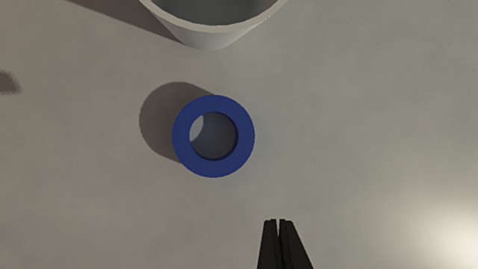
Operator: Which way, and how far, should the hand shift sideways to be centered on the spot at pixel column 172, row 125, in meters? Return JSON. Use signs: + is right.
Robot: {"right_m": -0.062}
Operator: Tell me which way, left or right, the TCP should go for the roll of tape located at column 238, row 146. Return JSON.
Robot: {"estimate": "left"}
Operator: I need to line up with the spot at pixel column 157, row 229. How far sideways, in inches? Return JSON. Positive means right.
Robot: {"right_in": -2.8}
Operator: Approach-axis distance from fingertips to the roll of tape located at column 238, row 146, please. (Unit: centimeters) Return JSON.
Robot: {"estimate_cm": 9.5}
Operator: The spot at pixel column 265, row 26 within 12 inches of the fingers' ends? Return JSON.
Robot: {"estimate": true}
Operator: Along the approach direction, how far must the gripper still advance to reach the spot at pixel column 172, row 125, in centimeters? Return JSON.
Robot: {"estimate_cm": 11.2}
